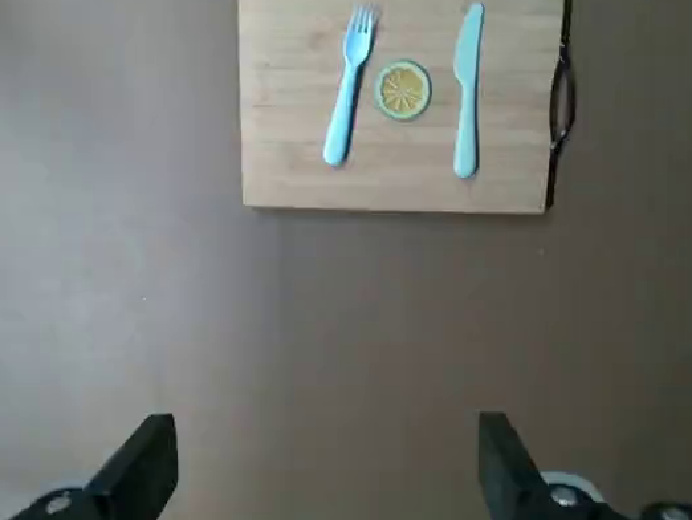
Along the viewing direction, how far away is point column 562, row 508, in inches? Its depth is about 3.7 inches.
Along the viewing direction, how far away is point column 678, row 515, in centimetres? Estimated at 9.1 centimetres.
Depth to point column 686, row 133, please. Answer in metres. It's about 0.530 metres away.
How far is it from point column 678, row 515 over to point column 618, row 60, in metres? approx 0.546 metres
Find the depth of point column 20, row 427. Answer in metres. I'd estimate 0.686 metres.
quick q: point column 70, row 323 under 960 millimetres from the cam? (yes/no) yes
